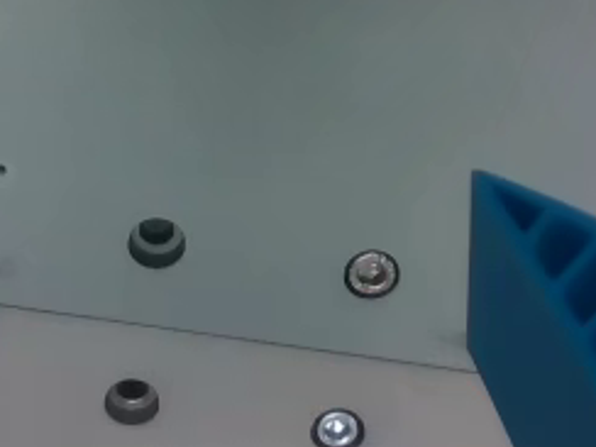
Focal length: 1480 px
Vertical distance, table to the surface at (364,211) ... 0.000 m.
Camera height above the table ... 0.425 m.
